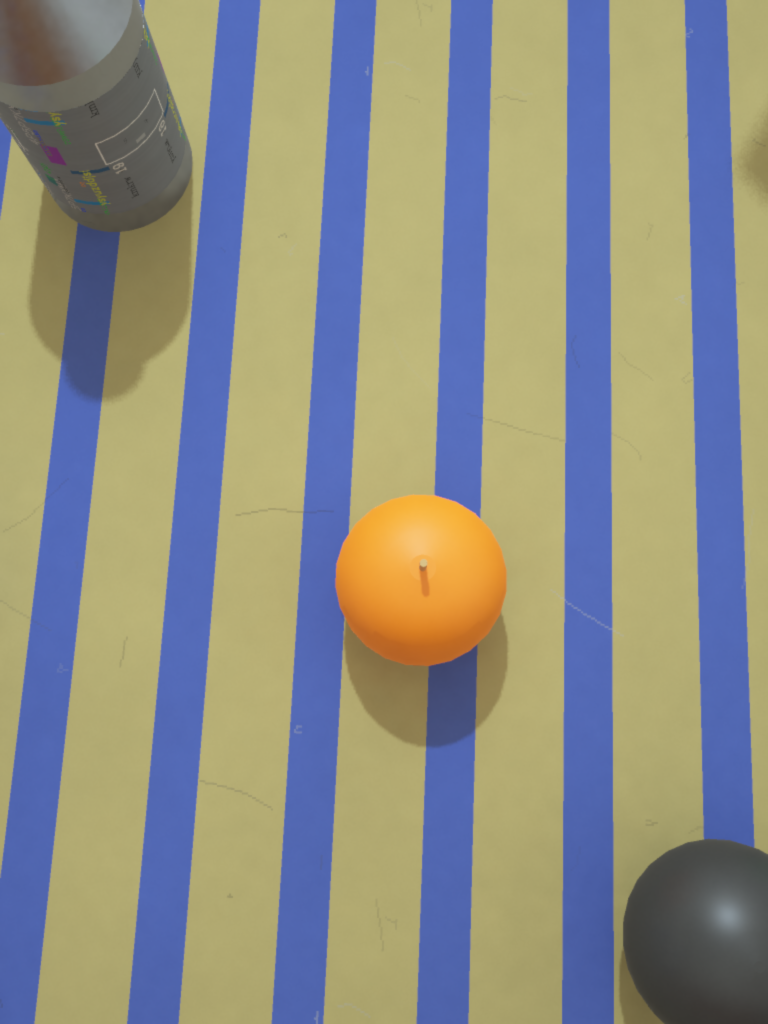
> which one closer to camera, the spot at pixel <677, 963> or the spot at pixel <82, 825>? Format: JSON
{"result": "spot at pixel <677, 963>"}
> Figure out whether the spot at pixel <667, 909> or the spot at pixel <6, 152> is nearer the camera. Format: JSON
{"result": "spot at pixel <667, 909>"}
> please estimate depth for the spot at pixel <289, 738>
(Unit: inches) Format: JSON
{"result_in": 14.5}
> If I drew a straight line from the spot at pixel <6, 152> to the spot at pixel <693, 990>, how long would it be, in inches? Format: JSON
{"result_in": 16.2}
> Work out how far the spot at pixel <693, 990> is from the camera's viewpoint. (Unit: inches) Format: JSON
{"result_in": 11.6}
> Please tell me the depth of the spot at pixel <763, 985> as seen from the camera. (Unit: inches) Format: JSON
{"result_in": 11.4}
